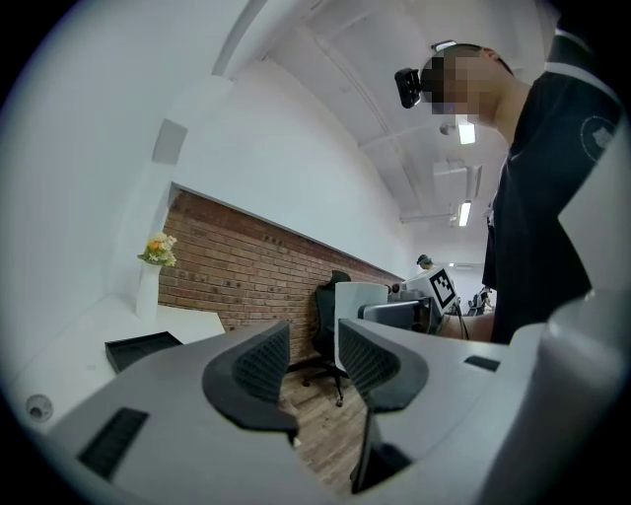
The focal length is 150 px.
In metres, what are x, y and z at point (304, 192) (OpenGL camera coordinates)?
(-0.095, 0.507, -1.253)

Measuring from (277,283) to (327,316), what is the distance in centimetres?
59.5

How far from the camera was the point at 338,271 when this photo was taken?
156.5 cm

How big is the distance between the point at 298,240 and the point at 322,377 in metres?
1.447

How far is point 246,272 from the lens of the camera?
1060mm

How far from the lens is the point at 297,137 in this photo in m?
1.165

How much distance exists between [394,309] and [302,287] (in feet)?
4.309

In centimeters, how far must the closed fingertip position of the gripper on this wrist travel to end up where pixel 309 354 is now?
183.2

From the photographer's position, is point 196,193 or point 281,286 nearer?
point 196,193

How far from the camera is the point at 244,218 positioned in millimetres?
1036

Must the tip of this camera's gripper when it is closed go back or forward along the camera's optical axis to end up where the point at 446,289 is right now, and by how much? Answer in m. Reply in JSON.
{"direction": "forward", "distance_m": 0.076}

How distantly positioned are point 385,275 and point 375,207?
1513 mm

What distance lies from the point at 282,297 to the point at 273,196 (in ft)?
2.784

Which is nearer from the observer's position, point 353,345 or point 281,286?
point 353,345

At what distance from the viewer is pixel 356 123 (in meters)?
1.598

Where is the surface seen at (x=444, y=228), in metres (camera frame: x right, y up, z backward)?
(3.931, 0.676, -3.673)

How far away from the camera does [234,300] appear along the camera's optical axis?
0.987 meters

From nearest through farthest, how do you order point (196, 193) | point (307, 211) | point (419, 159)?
1. point (196, 193)
2. point (307, 211)
3. point (419, 159)

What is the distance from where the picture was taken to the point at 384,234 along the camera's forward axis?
252.7 centimetres

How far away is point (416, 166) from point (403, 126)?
89.0cm

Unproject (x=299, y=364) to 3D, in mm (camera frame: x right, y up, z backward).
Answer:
(-174, -1263, -1406)

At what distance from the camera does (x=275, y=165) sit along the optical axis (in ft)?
3.429

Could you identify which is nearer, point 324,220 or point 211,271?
point 211,271

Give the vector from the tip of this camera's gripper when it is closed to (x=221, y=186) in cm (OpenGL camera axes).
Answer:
(-59.0, 45.0, -68.6)

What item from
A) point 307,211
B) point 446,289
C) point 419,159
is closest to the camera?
point 446,289

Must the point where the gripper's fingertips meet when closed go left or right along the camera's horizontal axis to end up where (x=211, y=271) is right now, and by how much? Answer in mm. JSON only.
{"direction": "left", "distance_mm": 708}

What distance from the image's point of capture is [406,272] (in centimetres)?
385.7
